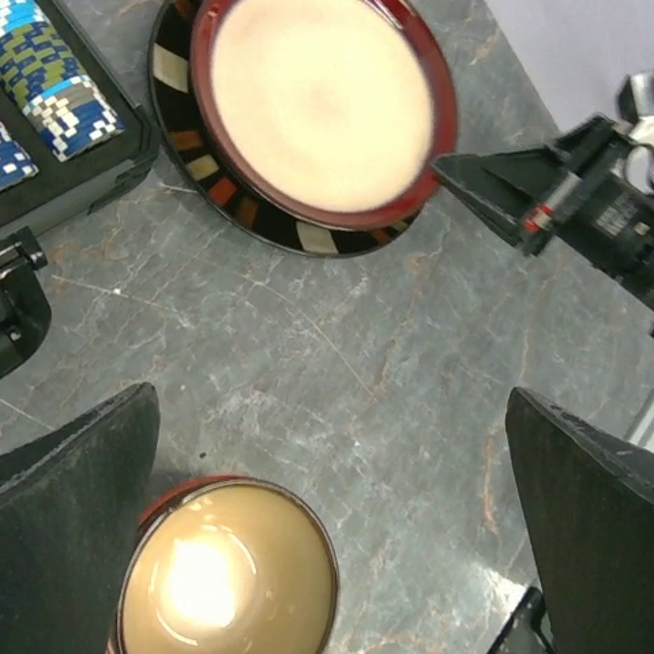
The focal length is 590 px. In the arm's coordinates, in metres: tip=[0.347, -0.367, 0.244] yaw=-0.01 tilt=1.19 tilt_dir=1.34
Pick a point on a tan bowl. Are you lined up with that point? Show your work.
Tan bowl: at (230, 578)
Where the gripper would land if it went straight down: (146, 447)
Offset right in the image ~ 0.046 m
Offset up in the image ~ -0.072 m
Image right, in the arm's axes = (cos(yaw), sin(yaw)) = (cos(-0.01), sin(-0.01)) = (1.000, -0.010)
Image up, in the arm's axes = (-sin(yaw), cos(yaw)) = (0.010, 1.000)
Move = offset right * image right + offset up * image up = 0.046 * (1.000, -0.010) + (-0.072) * (0.010, 1.000) = (0.045, -0.072) m
Target = tip + move = (0.347, -0.367) + (0.045, -0.072) = (0.392, -0.439) m
Length of the move = sqrt(0.045**2 + (-0.072)**2) = 0.085 m
Lined up (within 0.02 m)? 0.085 >= 0.02, so no
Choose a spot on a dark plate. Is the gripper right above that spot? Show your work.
Dark plate: at (251, 211)
Where the gripper would land if it went straight down: (146, 447)
Offset right in the image ~ 0.048 m
Offset up in the image ~ 0.147 m
Image right, in the arm's axes = (cos(yaw), sin(yaw)) = (cos(-0.01), sin(-0.01)) = (1.000, -0.010)
Image up, in the arm's axes = (-sin(yaw), cos(yaw)) = (0.010, 1.000)
Move = offset right * image right + offset up * image up = 0.048 * (1.000, -0.010) + 0.147 * (0.010, 1.000) = (0.049, 0.147) m
Target = tip + move = (0.347, -0.367) + (0.049, 0.147) = (0.396, -0.220) m
Length of the move = sqrt(0.049**2 + 0.147**2) = 0.155 m
Lined up (within 0.02 m)? 0.155 >= 0.02, so no
